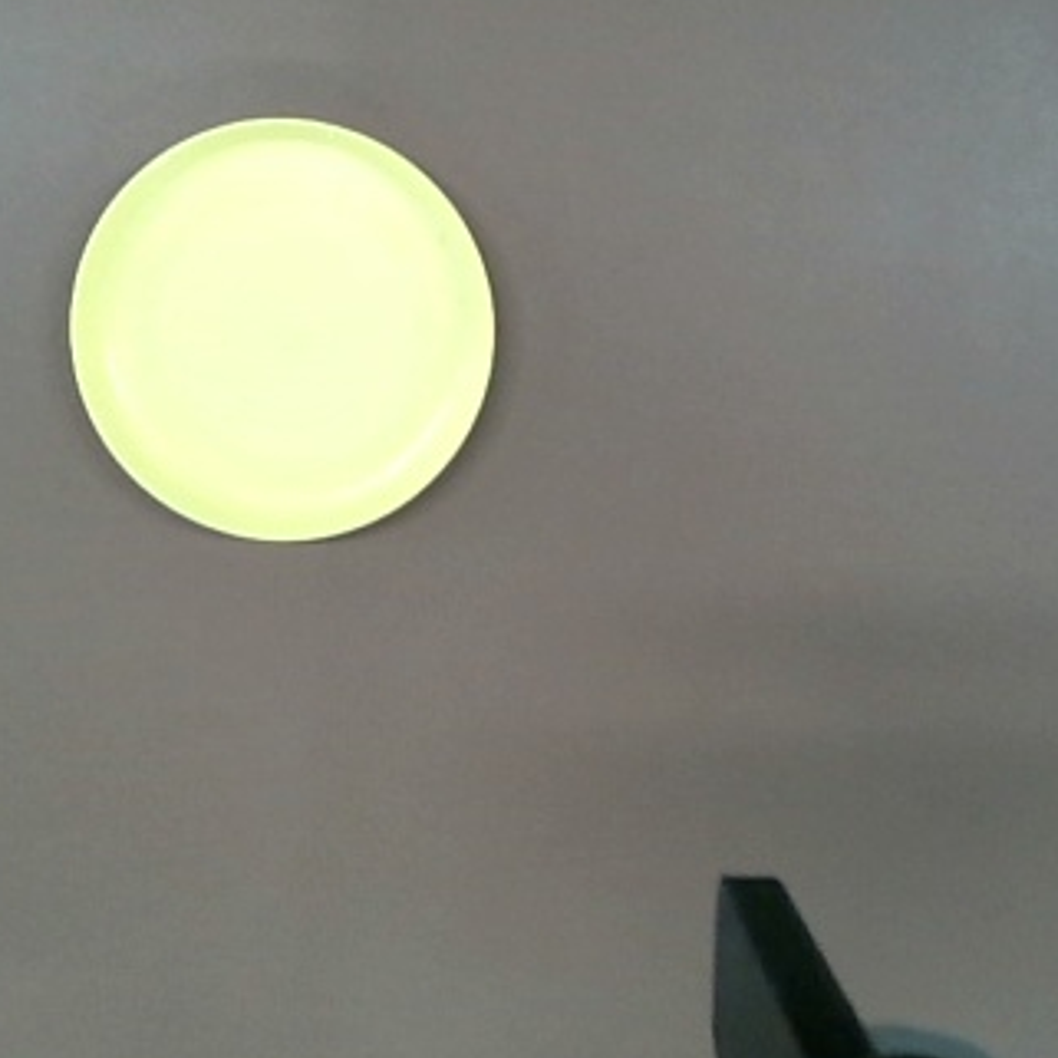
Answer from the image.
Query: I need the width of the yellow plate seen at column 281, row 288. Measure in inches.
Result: It measures about 7.3 inches.
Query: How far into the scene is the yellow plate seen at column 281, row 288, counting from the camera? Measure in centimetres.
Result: Around 57.0 centimetres.
